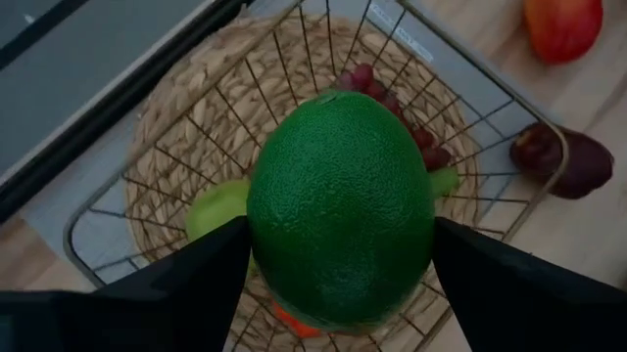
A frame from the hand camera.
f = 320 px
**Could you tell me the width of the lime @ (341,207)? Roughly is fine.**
6 centimeters

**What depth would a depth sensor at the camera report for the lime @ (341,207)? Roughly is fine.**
9 centimeters

